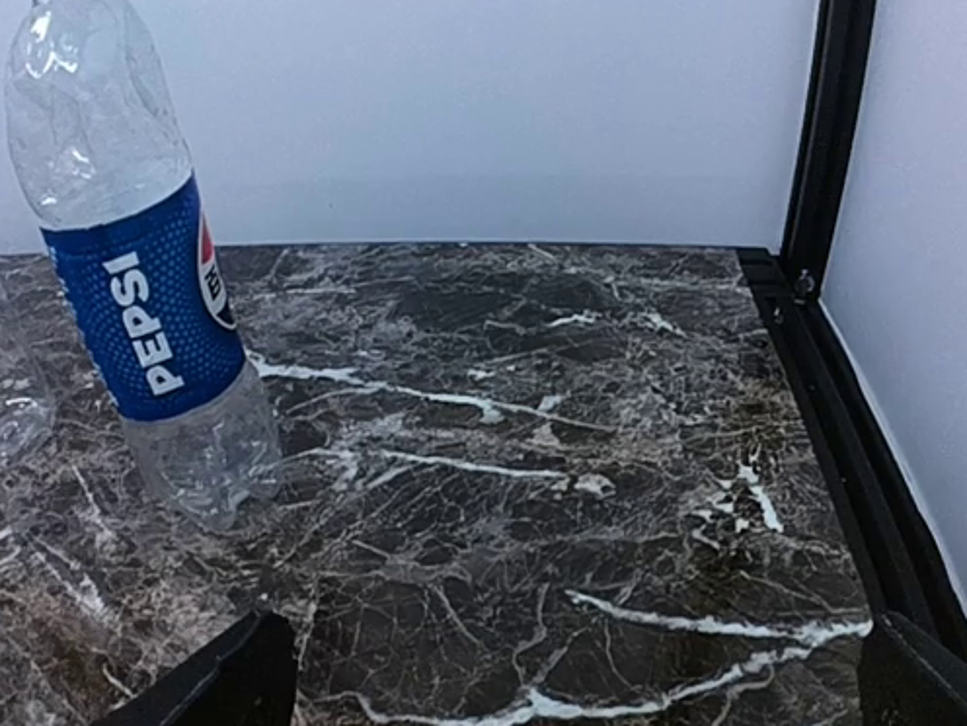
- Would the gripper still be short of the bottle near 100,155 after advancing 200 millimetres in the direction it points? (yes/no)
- no
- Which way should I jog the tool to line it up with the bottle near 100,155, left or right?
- left
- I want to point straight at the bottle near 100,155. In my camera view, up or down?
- up
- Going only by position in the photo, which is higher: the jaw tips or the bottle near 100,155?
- the bottle near 100,155
